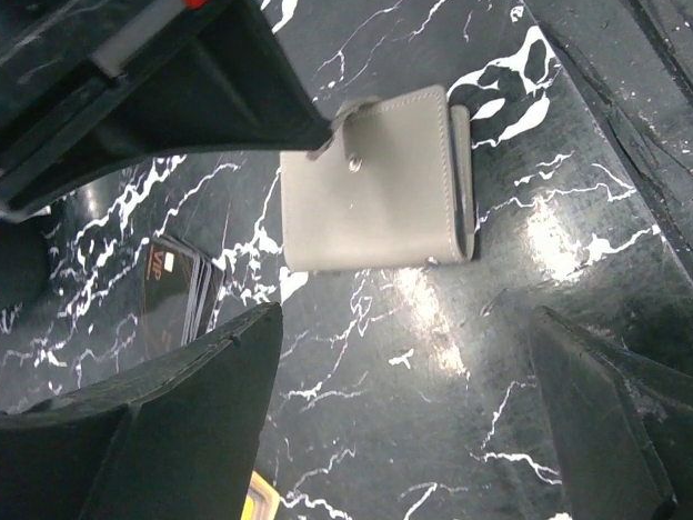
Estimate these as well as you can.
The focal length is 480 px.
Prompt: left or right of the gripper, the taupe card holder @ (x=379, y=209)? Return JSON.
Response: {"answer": "left"}

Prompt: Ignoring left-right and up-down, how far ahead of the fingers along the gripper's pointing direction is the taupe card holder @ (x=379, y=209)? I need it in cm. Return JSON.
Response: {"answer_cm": 8.4}

